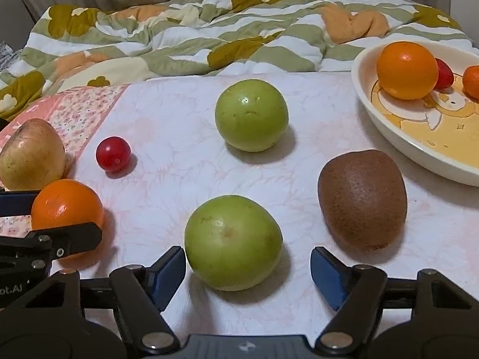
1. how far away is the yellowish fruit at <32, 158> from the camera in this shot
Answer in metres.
0.210m.
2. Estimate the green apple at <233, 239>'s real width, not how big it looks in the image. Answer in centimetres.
5.0cm.
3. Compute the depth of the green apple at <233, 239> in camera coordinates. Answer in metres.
0.142m.
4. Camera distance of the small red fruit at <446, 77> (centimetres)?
24.0cm.
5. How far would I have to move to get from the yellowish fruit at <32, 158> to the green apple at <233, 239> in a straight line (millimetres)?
192mm.
